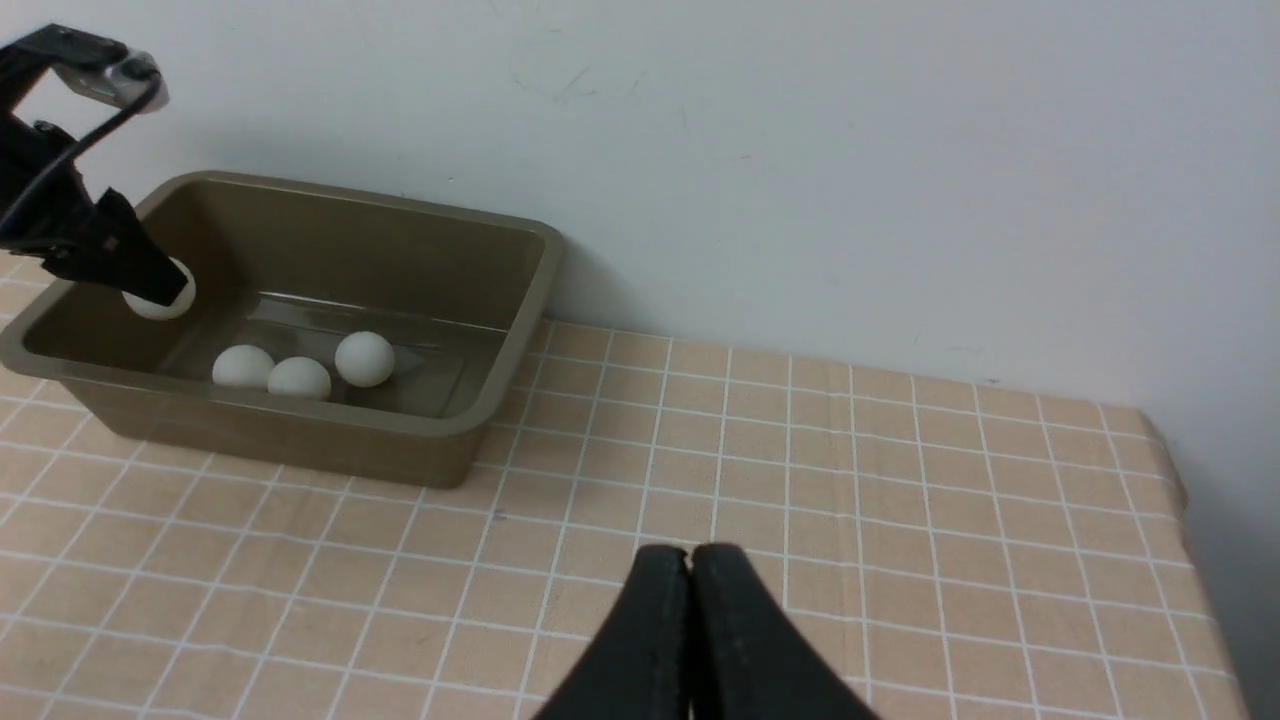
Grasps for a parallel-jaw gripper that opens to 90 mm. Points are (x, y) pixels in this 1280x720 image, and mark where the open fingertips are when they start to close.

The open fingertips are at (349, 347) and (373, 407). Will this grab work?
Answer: Yes

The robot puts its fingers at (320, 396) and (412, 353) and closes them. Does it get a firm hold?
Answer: Yes

